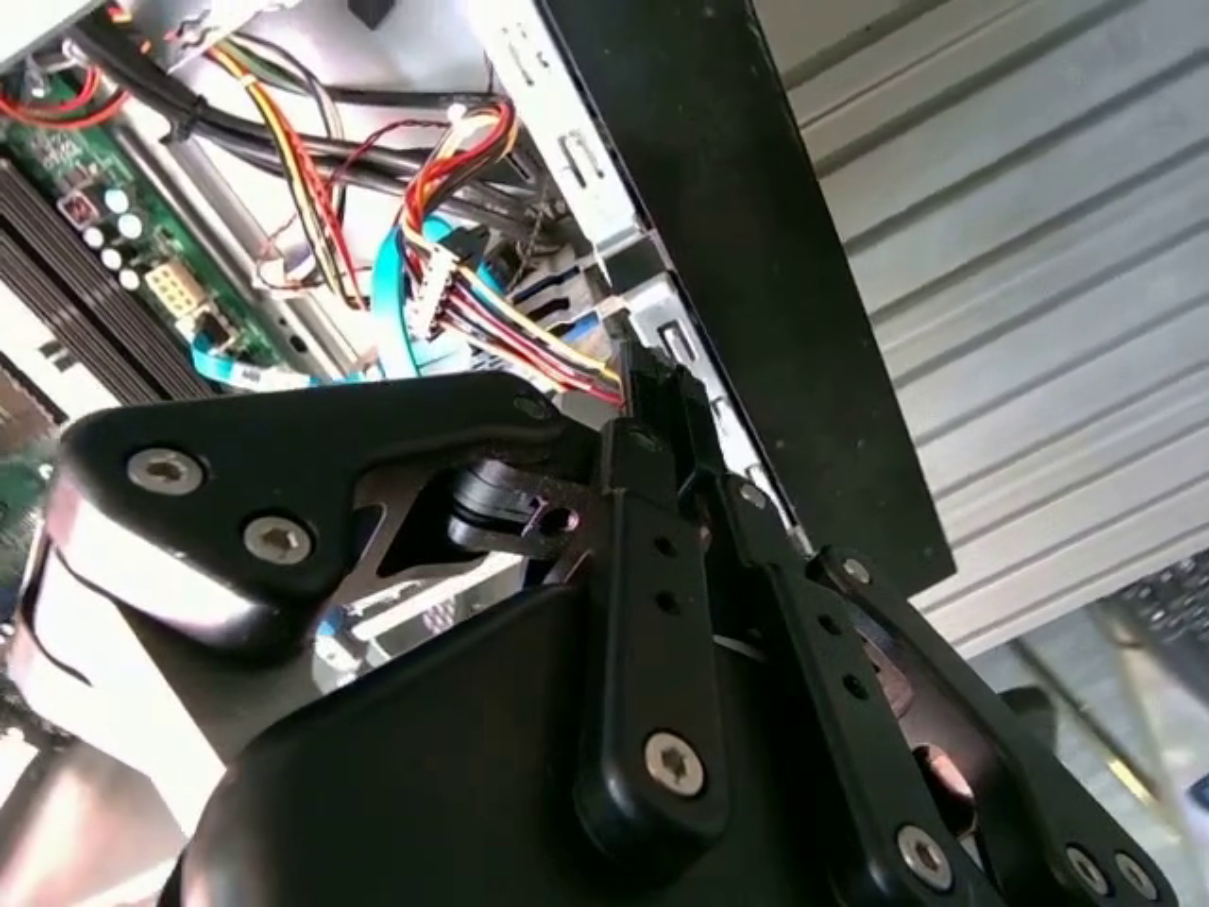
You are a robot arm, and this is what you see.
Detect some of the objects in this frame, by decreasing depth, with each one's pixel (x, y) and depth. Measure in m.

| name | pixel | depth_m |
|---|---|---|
| black keyboard | [1166, 613] | 0.588 |
| black cable | [390, 99] | 0.288 |
| green circuit board | [63, 165] | 0.275 |
| blue cable | [231, 373] | 0.271 |
| multicolored wire bundle | [320, 222] | 0.238 |
| black cable | [106, 46] | 0.207 |
| blue cable | [388, 286] | 0.173 |
| multicolored wire bundle | [471, 308] | 0.161 |

